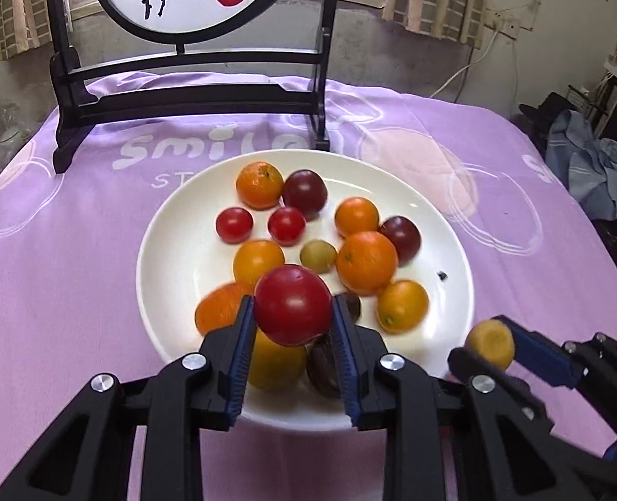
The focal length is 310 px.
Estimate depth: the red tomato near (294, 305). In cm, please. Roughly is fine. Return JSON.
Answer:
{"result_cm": 11}
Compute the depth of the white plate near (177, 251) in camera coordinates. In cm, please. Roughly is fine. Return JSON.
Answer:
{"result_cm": 23}
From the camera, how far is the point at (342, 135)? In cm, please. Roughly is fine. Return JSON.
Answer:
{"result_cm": 38}
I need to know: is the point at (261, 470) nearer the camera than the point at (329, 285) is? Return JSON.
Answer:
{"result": true}
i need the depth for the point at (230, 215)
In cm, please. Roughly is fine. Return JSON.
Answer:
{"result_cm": 23}
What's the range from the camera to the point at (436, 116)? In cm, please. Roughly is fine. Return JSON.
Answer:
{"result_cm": 43}
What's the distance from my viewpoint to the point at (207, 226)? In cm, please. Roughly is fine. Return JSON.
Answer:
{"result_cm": 25}
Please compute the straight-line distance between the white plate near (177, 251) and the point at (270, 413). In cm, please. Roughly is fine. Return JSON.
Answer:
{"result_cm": 14}
